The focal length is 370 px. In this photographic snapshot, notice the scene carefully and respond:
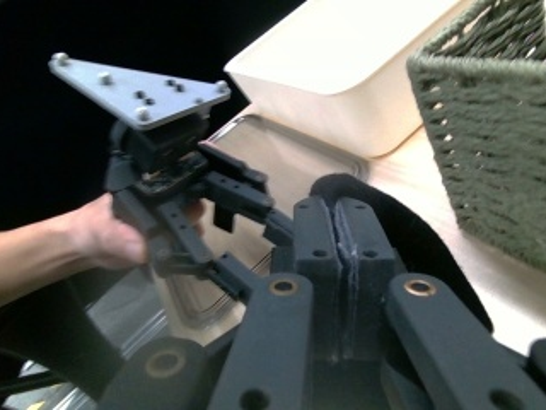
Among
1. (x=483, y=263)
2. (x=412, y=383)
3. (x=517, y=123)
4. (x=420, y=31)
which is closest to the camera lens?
(x=412, y=383)

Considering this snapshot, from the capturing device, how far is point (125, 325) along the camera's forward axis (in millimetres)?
1564

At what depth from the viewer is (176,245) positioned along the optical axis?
218 millimetres

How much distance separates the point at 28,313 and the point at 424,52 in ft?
1.581

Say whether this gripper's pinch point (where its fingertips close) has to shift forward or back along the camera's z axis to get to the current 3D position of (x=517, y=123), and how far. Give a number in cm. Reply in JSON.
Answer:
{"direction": "forward", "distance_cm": 2.2}

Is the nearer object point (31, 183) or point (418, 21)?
point (418, 21)

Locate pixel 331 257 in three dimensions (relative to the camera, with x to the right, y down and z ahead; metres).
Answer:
(0.013, 0.011, 0.077)

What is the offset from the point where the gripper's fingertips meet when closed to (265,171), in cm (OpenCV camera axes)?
(-2.3, -4.4, 29.4)

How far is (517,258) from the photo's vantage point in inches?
7.51

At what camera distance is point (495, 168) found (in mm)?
160

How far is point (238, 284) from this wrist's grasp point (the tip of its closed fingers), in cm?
10.6

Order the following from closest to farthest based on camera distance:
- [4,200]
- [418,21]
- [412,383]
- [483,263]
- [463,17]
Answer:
[412,383]
[463,17]
[483,263]
[418,21]
[4,200]

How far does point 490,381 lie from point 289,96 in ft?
1.108

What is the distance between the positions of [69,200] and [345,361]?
1.355m

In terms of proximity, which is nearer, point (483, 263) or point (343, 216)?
point (343, 216)

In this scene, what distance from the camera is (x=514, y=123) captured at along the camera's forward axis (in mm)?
135

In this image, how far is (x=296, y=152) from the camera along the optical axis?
1.302 ft

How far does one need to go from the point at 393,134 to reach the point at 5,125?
3.883ft

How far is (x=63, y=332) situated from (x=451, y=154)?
485 mm

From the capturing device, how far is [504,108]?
5.28 inches

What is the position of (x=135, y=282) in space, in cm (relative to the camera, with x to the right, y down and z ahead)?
(-63.0, 35.9, 174.8)

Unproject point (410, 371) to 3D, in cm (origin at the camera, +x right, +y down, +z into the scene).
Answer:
(2.5, 3.0, 6.4)

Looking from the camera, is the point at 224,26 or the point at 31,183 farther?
the point at 224,26

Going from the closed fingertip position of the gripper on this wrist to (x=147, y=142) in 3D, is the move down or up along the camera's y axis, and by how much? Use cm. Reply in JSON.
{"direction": "up", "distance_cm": 4.4}

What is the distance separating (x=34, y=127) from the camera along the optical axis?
1.132 m

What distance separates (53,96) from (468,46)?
1232 millimetres

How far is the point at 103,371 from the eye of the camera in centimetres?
51.2
